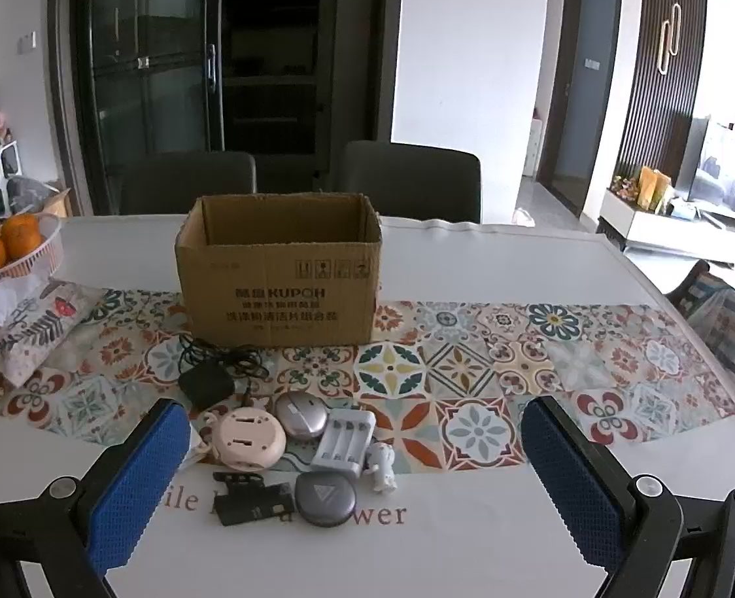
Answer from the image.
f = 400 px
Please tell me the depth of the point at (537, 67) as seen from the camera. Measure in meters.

1.4

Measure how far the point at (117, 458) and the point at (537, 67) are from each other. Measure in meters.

1.8

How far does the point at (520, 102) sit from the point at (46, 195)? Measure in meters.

2.2

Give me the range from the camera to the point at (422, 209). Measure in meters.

1.0

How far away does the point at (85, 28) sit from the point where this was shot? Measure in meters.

1.2

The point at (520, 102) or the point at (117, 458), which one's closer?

point at (117, 458)

